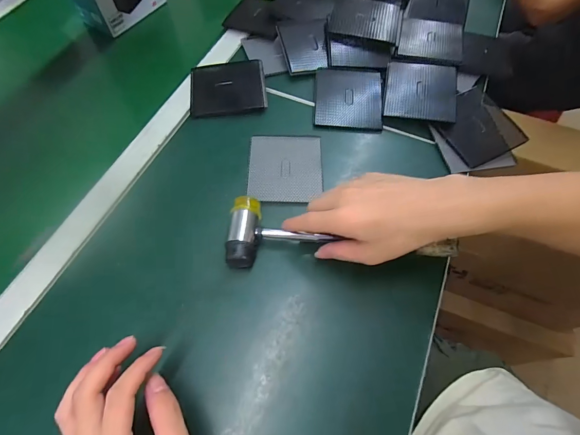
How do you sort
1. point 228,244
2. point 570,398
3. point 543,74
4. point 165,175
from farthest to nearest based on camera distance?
1. point 570,398
2. point 543,74
3. point 165,175
4. point 228,244

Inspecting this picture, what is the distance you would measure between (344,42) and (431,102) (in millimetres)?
175

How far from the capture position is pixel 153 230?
399 millimetres

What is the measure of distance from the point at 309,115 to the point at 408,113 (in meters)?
0.141

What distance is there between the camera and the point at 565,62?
83.1 centimetres

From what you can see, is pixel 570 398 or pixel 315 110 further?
pixel 570 398

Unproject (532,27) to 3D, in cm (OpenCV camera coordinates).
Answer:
(59.5, -46.8, 82.6)

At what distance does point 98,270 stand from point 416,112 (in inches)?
18.18

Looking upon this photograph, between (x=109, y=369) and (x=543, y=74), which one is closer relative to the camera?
(x=109, y=369)

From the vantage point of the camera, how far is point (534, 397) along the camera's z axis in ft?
1.484

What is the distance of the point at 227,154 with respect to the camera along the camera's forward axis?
0.454m

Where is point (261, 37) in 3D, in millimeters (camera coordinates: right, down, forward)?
(-49, -303, 548)

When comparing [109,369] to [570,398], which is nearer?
[109,369]

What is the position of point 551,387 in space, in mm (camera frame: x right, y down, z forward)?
(793, 515, 1021)

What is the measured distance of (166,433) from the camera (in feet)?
0.802

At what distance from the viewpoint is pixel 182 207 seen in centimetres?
41.9

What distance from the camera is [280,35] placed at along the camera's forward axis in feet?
1.738

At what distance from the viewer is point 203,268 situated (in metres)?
0.377

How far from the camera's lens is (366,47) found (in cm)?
52.4

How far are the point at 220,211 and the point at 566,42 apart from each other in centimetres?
93.6

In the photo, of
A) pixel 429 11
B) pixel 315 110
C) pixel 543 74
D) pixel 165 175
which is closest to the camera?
pixel 165 175

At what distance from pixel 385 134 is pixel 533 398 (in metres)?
0.411

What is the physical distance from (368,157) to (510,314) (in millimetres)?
747
